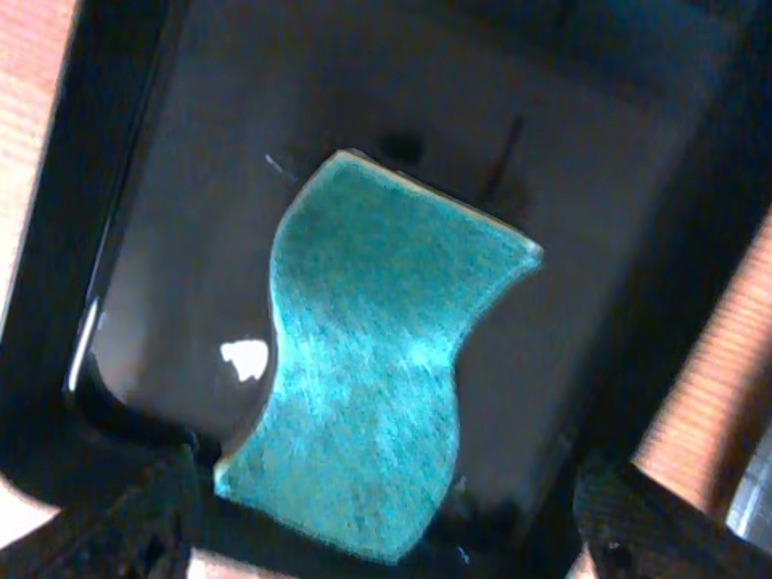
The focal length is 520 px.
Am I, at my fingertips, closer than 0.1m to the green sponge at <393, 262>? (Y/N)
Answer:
Y.
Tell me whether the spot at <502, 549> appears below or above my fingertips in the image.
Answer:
Below.
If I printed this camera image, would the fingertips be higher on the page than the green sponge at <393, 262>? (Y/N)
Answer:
N.
